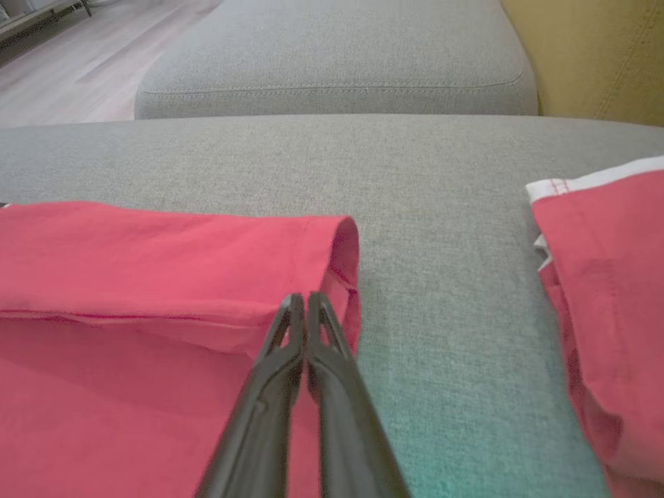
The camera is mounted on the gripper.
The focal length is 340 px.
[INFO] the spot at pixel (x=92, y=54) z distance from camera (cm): 170
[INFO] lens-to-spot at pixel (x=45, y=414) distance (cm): 11
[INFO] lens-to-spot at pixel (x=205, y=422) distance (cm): 11
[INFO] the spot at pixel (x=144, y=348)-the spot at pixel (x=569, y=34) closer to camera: spot at pixel (x=144, y=348)
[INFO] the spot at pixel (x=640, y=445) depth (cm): 9
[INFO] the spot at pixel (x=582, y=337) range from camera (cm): 11
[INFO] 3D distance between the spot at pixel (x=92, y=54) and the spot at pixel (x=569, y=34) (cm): 213
